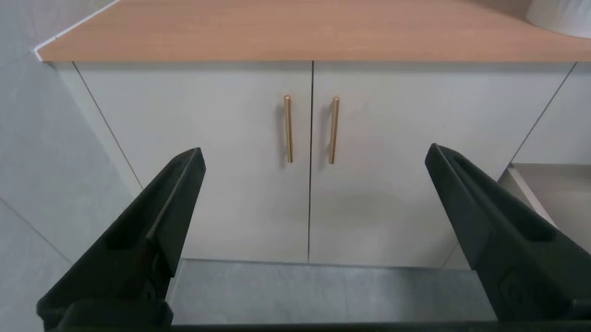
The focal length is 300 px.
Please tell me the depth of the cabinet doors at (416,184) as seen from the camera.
About 62.1 centimetres
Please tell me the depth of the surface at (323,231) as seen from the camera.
About 76.7 centimetres
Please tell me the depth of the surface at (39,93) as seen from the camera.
About 47.0 centimetres
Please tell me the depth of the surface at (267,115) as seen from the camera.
About 51.9 centimetres
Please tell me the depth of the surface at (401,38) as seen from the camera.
About 47.3 centimetres
